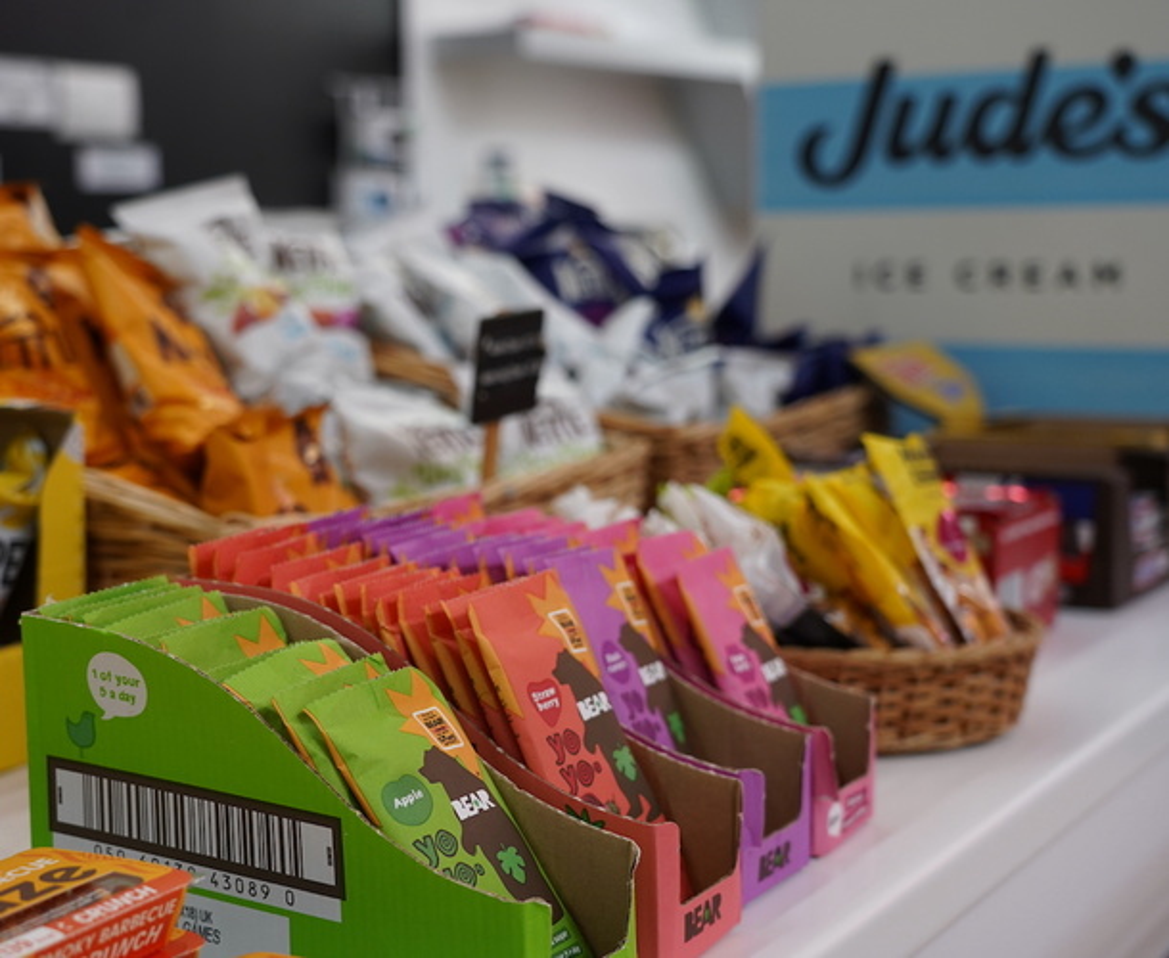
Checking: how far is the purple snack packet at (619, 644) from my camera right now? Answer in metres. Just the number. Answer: 1.14
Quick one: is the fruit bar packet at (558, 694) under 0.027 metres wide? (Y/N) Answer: N
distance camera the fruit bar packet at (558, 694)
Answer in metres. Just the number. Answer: 1.08
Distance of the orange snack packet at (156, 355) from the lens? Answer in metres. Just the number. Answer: 1.50
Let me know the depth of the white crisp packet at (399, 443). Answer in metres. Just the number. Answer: 1.55
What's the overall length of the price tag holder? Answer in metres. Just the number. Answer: 0.11
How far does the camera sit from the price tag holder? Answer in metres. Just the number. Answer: 1.51
